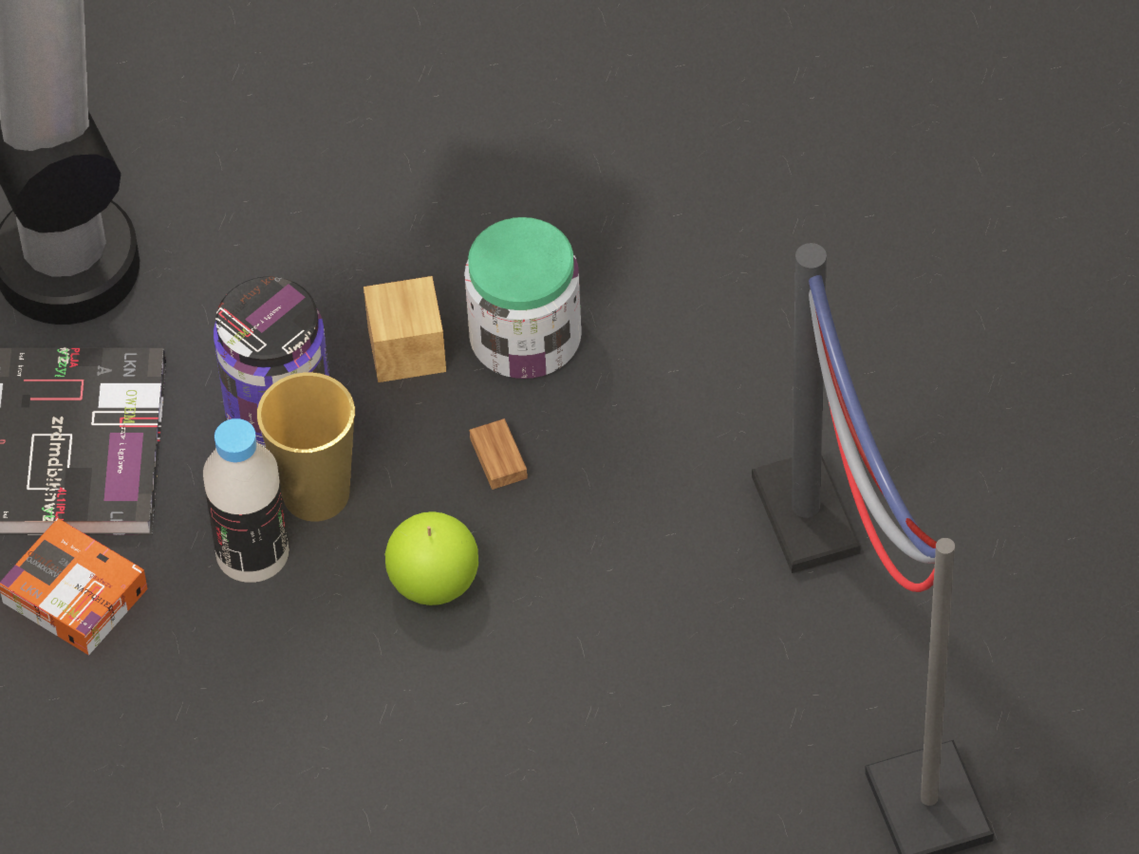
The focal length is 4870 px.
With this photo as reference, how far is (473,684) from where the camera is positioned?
142.76 inches

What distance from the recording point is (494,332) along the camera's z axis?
373.6 centimetres

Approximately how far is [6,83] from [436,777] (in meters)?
0.609

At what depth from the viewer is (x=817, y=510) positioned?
3684 mm

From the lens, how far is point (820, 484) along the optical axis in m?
3.662

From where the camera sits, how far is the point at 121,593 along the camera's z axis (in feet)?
11.966

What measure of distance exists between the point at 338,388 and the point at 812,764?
45.4 cm

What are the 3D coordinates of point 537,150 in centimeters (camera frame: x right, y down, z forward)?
(-2.6, -22.2, 391.0)

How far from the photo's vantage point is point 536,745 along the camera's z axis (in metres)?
3.595

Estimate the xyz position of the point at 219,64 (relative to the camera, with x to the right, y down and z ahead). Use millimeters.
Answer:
(-285, -296, 3970)

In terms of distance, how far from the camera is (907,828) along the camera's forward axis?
352.8cm

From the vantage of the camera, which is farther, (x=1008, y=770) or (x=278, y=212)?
(x=278, y=212)

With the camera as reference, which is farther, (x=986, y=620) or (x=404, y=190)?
(x=404, y=190)

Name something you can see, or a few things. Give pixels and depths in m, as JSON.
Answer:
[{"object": "jar", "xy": [523, 298], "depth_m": 3.698}, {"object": "box", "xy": [73, 585], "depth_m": 3.652}]

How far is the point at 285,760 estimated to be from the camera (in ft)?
11.789

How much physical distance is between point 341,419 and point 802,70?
0.533 meters

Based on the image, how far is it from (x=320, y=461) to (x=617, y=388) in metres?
0.270
